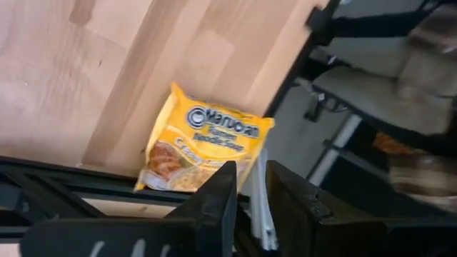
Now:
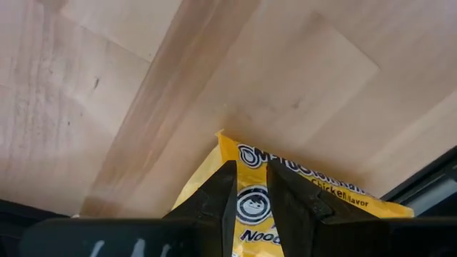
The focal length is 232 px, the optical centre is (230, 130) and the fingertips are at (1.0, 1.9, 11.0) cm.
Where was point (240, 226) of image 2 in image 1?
[191, 129]
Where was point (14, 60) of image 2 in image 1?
[55, 53]
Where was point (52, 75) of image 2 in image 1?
[75, 59]
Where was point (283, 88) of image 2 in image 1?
[194, 58]
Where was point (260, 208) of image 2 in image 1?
[201, 118]
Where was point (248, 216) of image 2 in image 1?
[195, 123]
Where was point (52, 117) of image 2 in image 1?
[71, 86]
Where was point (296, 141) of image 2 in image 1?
[207, 88]
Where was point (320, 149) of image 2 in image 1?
[221, 92]
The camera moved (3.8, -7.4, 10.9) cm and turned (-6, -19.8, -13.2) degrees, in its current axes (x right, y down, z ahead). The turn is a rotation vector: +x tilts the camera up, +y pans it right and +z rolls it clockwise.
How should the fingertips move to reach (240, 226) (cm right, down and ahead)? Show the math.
In image 1: (191, 129)
Lens distortion: small
Without the rotation = (191, 129) rotated by (6, 19.8, 13.2) degrees = (275, 105)
Parallax in y = 105 - 226 = -121 px
Pixels from centre = 105 - 130 = -25 px
Depth = (focal length × move down - pixels from centre × move ahead) / parallax = (232 × (-7.4) - (-25) × 10.9) / (-121) = (-1716.8 - (-272.5)) / (-121) = -1444.3 / (-121) = 11.9 cm
Right of the camera = (x - centre x) × depth / focal length = (240 - 230) × 11.9 / 232 = 0.5 cm
Down from the camera = (y - centre y) × depth / focal length = (226 - 130) × 11.9 / 232 = 4.9 cm
From the fingertips = (right, down, depth) - fingertips = (0.5, 4.9, 11.9) - (1.0, 1.9, 11.0) = (-0.5, 3.0, 0.9) cm
Is that point where the fingertips would close? no
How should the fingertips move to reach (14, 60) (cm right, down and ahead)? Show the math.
In image 1: (55, 53)
Lens distortion: small
Without the rotation = (55, 53) rotated by (6, 19.8, 13.2) degrees = (174, 14)
Parallax in x = 174 - 14 = 160 px
Pixels from centre = 174 - 230 = -56 px
Depth = (focal length × move right - pixels from centre × move ahead) / parallax = (232 × 3.8 - (-56) × 10.9) / 160 = (881.6 - (-610.4)) / 160 = 1492 / 160 = 9.3 cm
Right of the camera ≈ -8.8 cm
Down from the camera ≈ -2.9 cm
From the fingertips = (right, down, depth) - fingertips = (-8.8, -2.9, 9.3) - (1.0, 1.9, 11.0) = (-9.8, -4.8, -1.7) cm
Is that point where the fingertips would close? no
